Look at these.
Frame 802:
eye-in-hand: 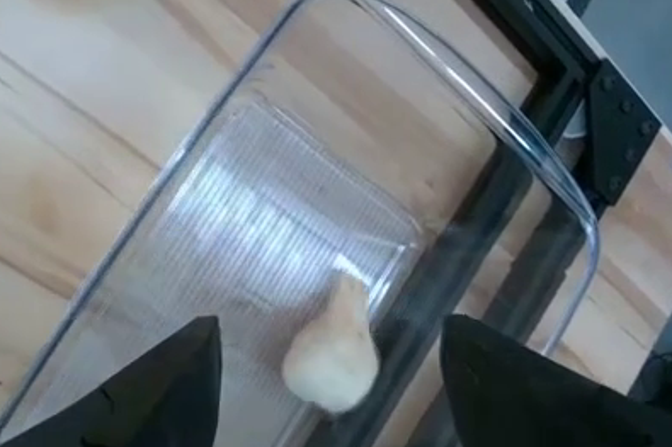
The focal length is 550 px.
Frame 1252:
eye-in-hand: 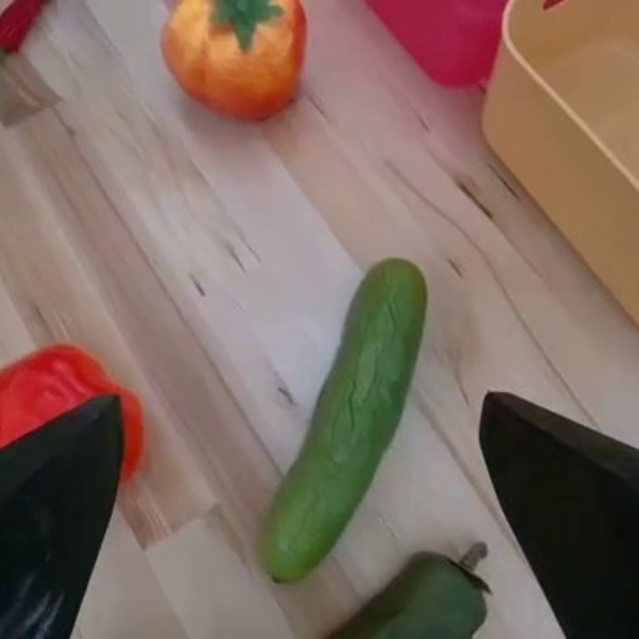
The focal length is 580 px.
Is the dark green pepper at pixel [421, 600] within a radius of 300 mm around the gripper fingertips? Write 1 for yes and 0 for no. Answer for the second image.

1

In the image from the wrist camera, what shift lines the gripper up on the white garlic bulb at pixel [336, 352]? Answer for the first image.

right 14 mm; down 79 mm

